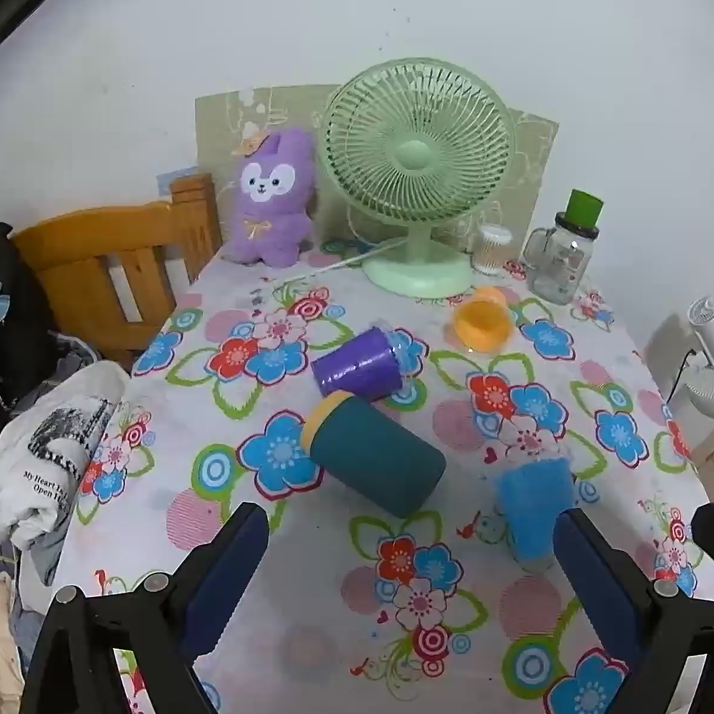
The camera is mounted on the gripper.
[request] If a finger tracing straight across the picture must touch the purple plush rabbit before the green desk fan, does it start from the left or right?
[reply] Left
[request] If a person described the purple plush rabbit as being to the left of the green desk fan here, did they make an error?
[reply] No
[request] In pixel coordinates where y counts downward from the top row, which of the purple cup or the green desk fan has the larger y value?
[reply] The purple cup
